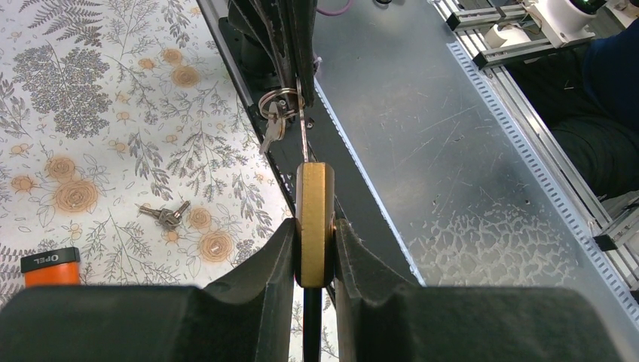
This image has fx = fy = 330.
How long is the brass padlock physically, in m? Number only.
0.044

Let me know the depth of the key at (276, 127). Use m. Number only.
0.167

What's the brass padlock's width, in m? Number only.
0.013

